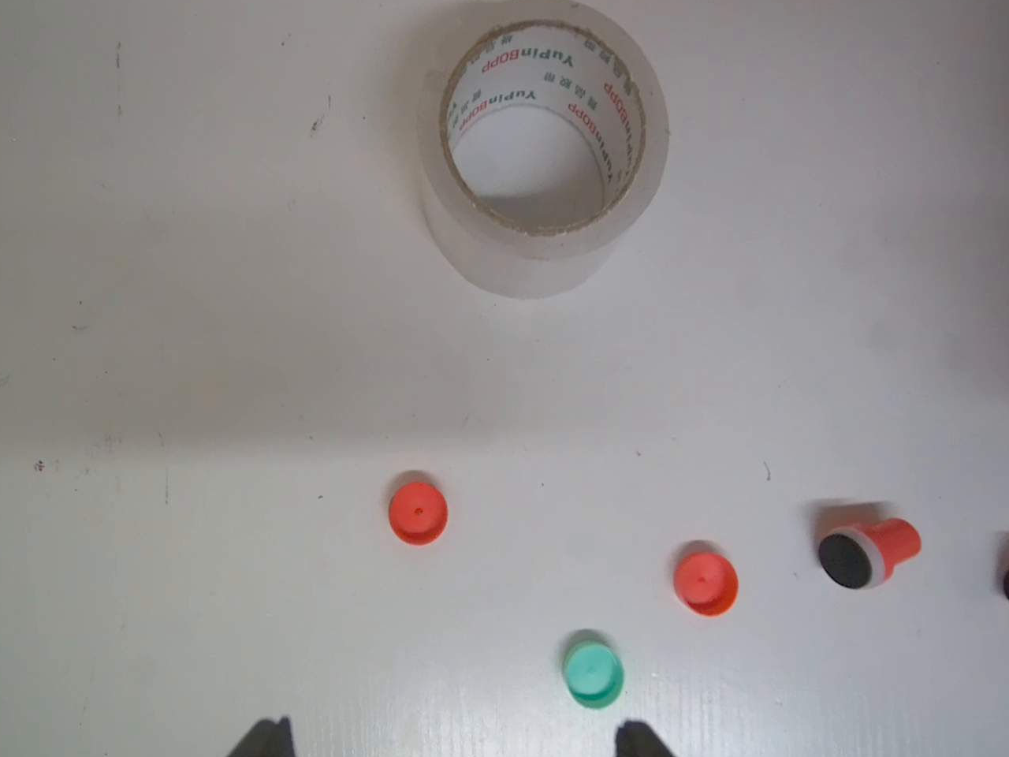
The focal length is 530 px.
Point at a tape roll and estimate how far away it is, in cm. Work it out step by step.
Pixel: (542, 51)
Edge pixels: (420, 155), (668, 137)
Size in the image = sqrt((668 - 420)^2 + (155 - 137)^2) = 249 px
Physical size: about 9.5 cm
Depth = focal length * physical size / size in the image = 530 * 9.5 / 249 = 20.2 cm
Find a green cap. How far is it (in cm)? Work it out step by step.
Pixel: (594, 673)
Edge pixels: (576, 643), (610, 703)
Size in the image = sqrt((610 - 576)^2 + (703 - 643)^2) = 69 px
Physical size: about 2.9 cm
Depth = focal length * physical size / size in the image = 530 * 2.9 / 69 = 22.3 cm
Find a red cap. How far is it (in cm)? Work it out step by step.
Pixel: (416, 515)
Edge pixels: (389, 513), (447, 513)
Size in the image = 447 - 389 = 58 px
Physical size: about 2.6 cm
Depth = focal length * physical size / size in the image = 530 * 2.6 / 58 = 23.8 cm
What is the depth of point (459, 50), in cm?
20.4
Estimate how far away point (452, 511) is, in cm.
24.1
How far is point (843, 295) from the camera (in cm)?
25.0
